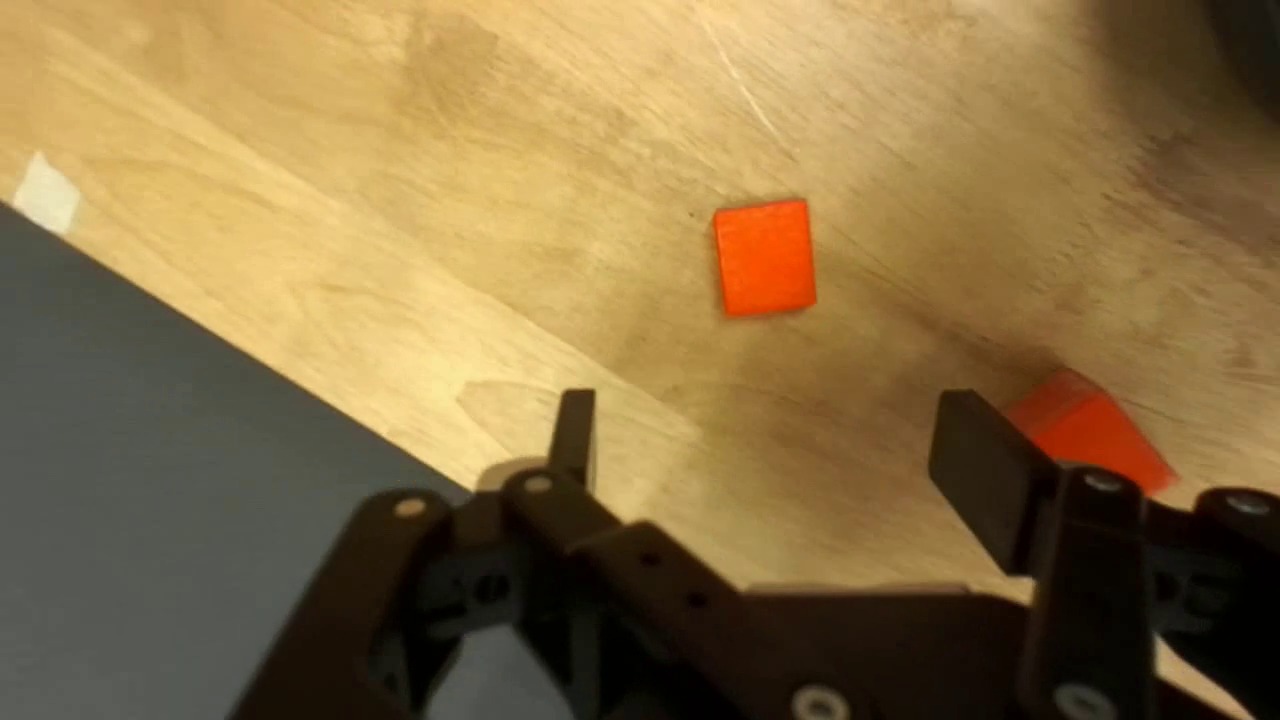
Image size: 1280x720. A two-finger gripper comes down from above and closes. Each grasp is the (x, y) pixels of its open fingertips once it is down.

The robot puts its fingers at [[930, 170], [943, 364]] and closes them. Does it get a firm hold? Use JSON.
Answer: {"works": false, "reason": "misses"}

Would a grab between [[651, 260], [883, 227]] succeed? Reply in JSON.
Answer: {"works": true}

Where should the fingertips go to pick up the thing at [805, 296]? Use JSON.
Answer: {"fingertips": [[687, 265], [846, 244]]}

